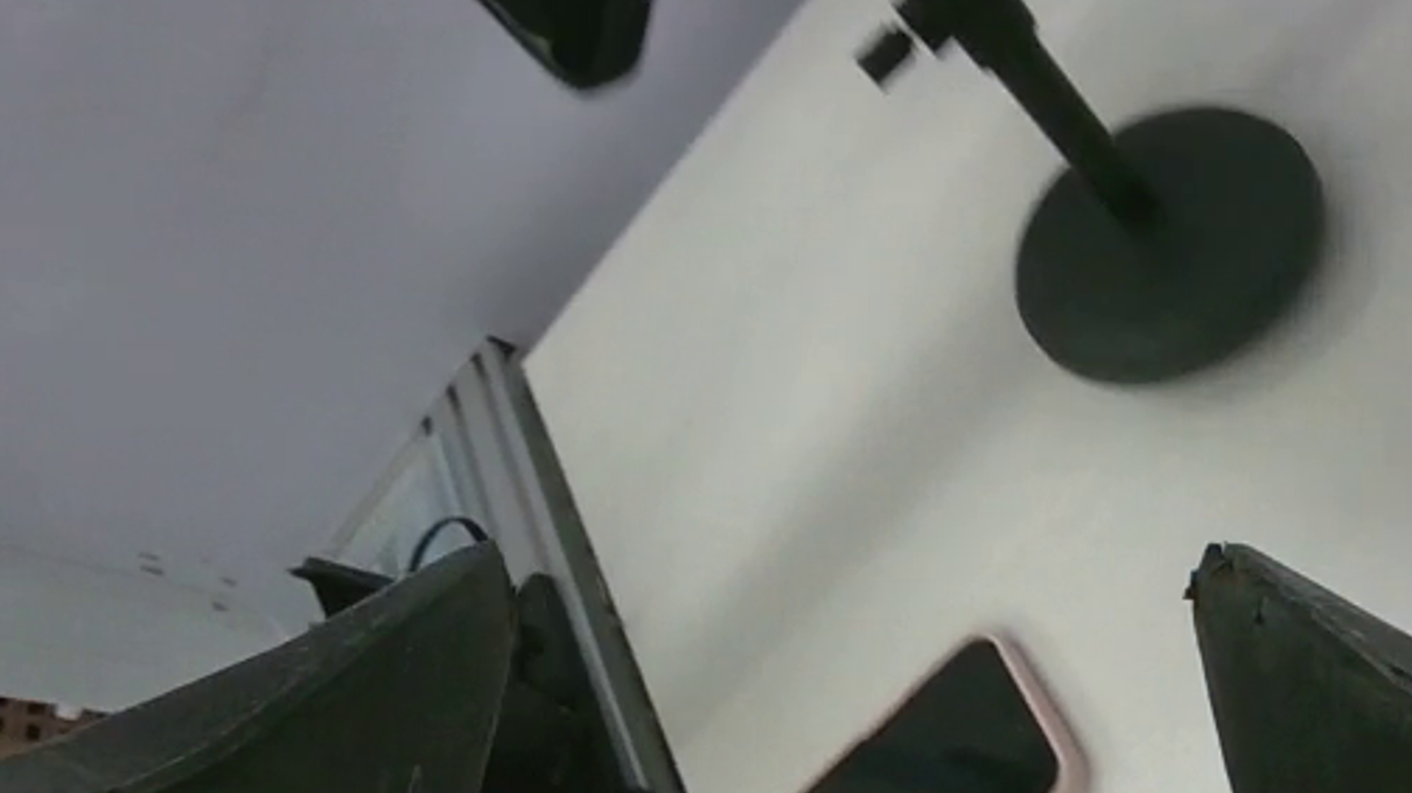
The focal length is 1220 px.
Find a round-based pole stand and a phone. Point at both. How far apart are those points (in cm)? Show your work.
Round-based pole stand: pixel (1152, 290), depth ≈ 42.2 cm
Phone: pixel (953, 785), depth ≈ 42.6 cm
Difference across the image ≈ 18.7 cm
Depth difference = 42.6 - 42.2 = 0.4 cm
Straight-line distance = √(difference across the image² + depth difference²) = √(18.7² + 0.4²) = 18.7 cm
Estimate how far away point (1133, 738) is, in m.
0.398
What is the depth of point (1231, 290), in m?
0.406
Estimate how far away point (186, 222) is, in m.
0.681
